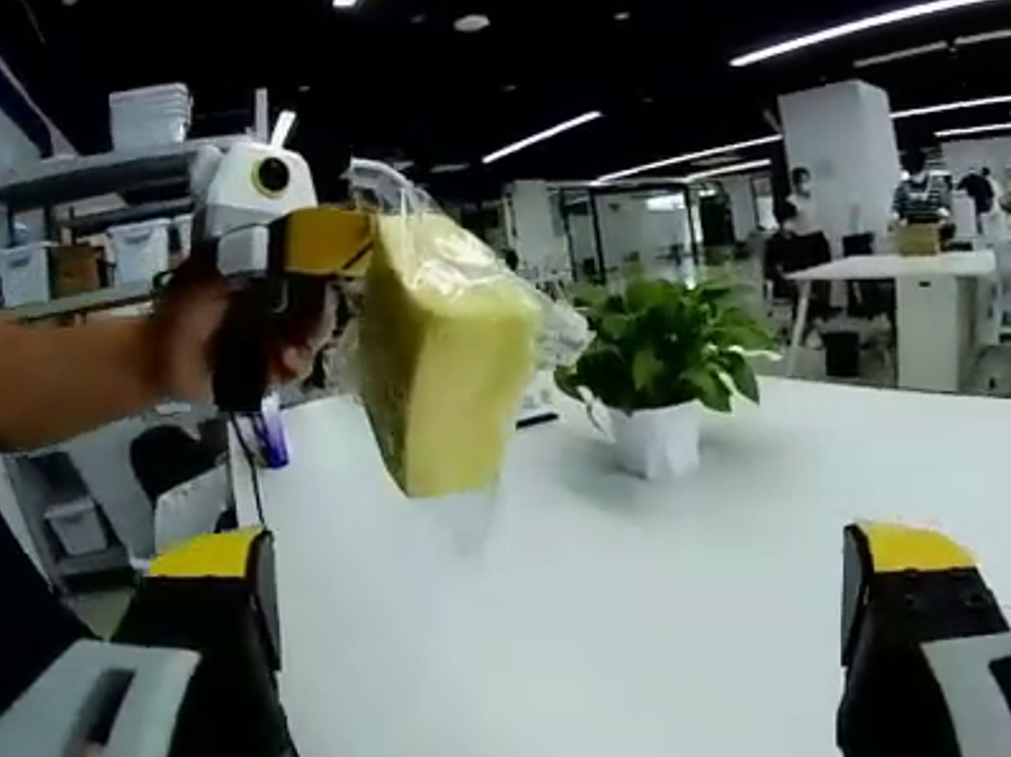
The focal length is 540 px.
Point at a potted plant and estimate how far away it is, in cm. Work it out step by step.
Pixel: (666, 359)
Edge pixels: (608, 406), (731, 299)
Apparent size = √((731 - 608)² + (406 - 299)²) = 163 px
Real size ≈ 25.3 cm
Depth = focal length · real size / apparent size = 540 · 25.3 / 163 = 83.8 cm
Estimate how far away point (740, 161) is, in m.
5.555
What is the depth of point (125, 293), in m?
1.635
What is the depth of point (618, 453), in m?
0.881
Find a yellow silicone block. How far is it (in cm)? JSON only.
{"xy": [450, 323], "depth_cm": 14.9}
